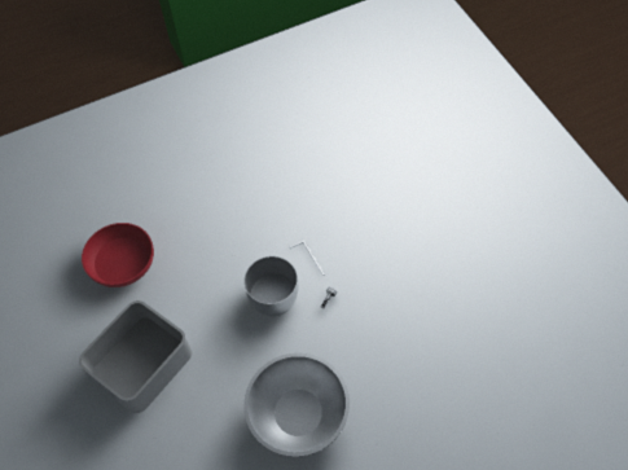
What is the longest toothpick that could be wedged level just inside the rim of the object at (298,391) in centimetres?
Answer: 11.3
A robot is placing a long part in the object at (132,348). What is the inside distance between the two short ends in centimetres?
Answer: 9.9
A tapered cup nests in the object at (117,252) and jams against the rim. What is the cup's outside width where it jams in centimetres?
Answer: 8.9
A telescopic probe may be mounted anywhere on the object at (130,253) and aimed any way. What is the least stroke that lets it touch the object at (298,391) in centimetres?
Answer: 21.0
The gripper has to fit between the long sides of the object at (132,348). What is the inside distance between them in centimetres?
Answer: 8.4
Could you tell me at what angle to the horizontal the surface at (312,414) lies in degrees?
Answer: 0
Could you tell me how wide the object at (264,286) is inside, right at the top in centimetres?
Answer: 6.5
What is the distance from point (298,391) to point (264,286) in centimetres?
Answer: 14.9
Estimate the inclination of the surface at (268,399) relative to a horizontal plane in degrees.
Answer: 38
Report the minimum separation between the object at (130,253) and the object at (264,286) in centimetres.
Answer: 13.1
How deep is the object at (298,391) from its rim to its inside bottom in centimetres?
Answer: 3.8
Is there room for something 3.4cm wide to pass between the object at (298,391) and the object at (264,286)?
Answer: yes
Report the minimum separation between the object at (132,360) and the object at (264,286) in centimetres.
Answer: 9.0
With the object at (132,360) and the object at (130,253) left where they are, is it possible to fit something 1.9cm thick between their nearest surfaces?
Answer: yes
